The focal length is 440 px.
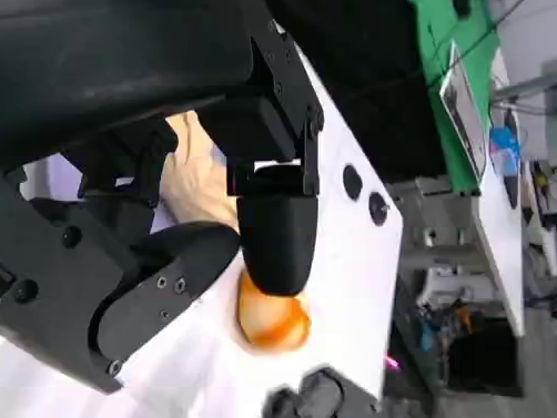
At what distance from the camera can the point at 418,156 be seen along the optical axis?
104.1 centimetres

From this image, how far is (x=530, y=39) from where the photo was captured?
169.1cm

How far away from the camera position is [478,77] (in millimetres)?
1277

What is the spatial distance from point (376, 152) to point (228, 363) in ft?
2.505

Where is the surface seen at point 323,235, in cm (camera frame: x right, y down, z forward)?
(6.1, 3.6, 60.2)

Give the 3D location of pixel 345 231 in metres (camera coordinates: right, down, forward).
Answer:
(0.099, 0.033, 0.657)

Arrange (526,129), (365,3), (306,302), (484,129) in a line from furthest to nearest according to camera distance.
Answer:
(526,129), (484,129), (365,3), (306,302)

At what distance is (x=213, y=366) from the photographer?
1.334 ft

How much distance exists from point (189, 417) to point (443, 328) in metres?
1.477

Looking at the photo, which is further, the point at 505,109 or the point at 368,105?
the point at 505,109

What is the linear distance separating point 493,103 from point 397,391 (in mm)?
979

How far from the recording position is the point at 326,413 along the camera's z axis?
21.3cm

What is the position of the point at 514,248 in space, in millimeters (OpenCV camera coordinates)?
(727, 123, 1377)

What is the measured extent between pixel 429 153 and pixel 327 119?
0.457 m

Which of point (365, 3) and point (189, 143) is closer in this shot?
point (189, 143)

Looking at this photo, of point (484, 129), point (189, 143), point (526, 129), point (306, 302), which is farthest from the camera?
point (526, 129)

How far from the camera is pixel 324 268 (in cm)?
59.2

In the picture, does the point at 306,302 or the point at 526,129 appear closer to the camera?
the point at 306,302

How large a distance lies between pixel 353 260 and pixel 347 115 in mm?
463

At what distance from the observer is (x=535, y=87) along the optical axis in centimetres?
133.4

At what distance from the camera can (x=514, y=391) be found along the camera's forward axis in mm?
2248

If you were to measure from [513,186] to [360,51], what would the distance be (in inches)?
33.33

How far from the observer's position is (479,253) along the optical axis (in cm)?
132.4
